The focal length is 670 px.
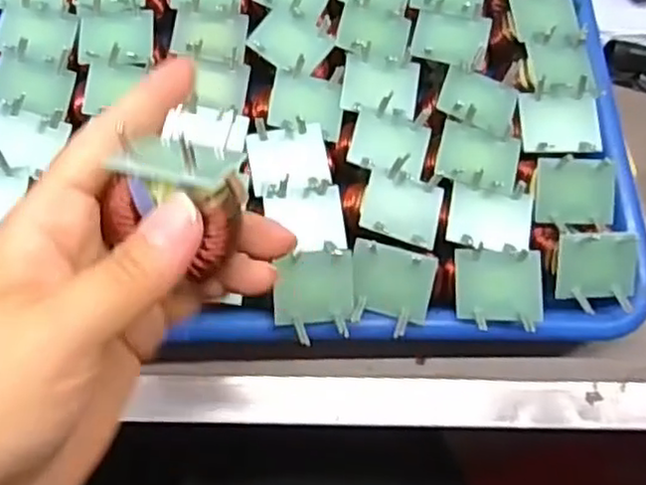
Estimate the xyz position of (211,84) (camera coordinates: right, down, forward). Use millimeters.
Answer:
(-54, -76, 311)

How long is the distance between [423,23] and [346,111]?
0.215ft

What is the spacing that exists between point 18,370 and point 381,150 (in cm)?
19.7

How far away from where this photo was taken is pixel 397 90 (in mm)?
322

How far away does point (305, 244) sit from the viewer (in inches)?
11.87

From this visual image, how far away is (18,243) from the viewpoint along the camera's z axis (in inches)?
7.01

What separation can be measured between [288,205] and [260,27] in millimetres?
91

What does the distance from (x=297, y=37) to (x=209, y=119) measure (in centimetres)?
6.1

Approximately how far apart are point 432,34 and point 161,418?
252mm

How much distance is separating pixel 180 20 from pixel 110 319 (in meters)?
0.19

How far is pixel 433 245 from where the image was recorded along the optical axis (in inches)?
12.28

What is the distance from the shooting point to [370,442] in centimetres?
46.8

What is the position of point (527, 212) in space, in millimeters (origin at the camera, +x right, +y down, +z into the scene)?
(90, -16, 316)

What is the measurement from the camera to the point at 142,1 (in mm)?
311

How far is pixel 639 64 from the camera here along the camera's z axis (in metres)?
0.37

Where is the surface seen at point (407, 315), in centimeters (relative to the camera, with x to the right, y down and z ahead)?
(3.5, 2.9, 30.6)

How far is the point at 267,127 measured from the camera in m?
0.31

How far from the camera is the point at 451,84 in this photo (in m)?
0.33
